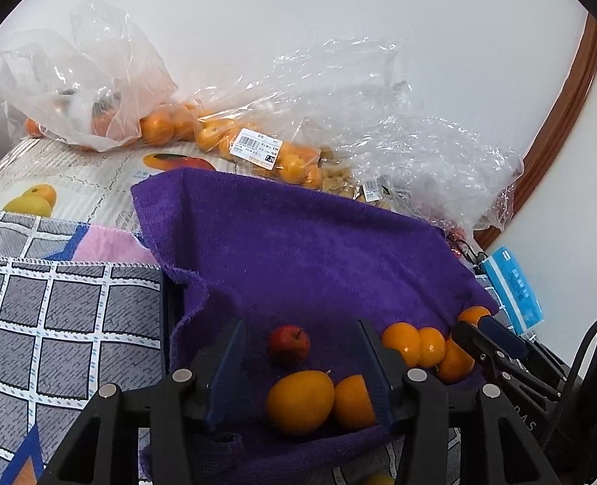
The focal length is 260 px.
* **farther from viewpoint the smooth yellow-orange fruit near (299, 401) vs the small red apple near (289, 343):** the small red apple
* **farther from viewpoint the purple towel near (325, 260) vs the surface at (191, 305):** the purple towel near (325, 260)
* **farther from viewpoint the surface at (222, 365) vs the surface at (485, 312):** the surface at (485, 312)
* **farther from viewpoint the surface at (106, 276) vs the surface at (479, 302):** the surface at (479, 302)
* **farther from viewpoint the surface at (362, 437) vs the surface at (281, 287):** the surface at (281, 287)
* **point-to-point distance the surface at (106, 276)–the purple towel near (325, 260):** 6.9 inches
* **the smooth yellow-orange fruit near (299, 401) ↔ the small red apple near (289, 343) distance:** 1.5 inches
